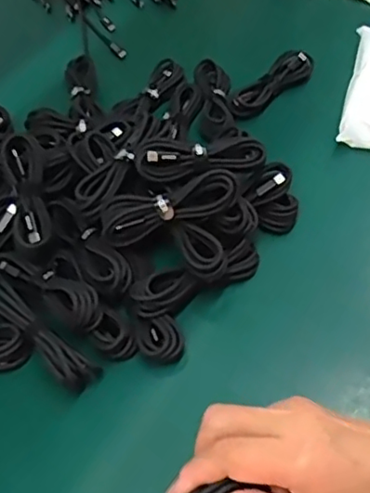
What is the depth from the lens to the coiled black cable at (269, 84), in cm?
62.7
